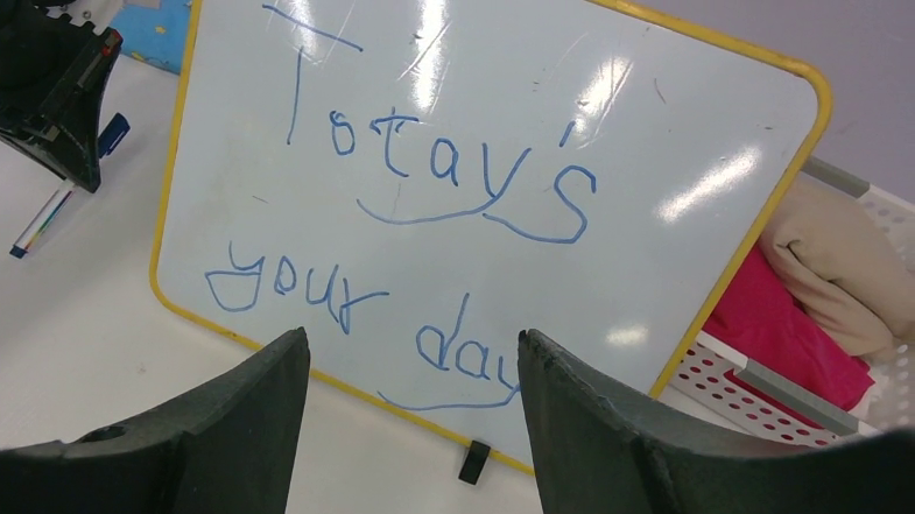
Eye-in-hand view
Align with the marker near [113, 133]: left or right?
left

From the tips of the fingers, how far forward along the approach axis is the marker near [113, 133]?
277 millimeters

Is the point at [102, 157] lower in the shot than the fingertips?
no

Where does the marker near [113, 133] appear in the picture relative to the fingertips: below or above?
above

